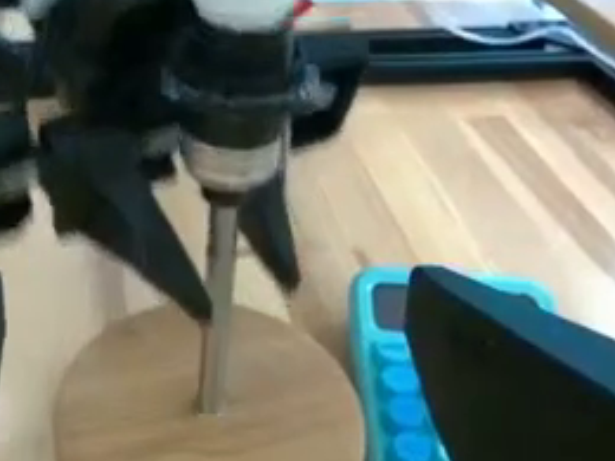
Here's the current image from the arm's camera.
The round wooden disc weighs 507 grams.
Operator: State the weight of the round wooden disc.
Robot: 507 grams
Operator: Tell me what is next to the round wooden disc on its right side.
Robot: A turquoise calculator-like object with blue buttons is to the right of the round wooden disc.
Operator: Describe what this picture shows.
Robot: A blurry close-up shows black gripper parts around a thin metal rod standing on a round wooden disc, with a turquoise object with buttons beside it on a wooden surface.
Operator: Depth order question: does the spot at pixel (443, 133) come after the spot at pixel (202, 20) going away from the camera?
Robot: yes
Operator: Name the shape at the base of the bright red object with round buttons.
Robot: The object with round buttons is turquoise, not red, and its base is out of view or hidden.
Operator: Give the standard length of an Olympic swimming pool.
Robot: 50 meters
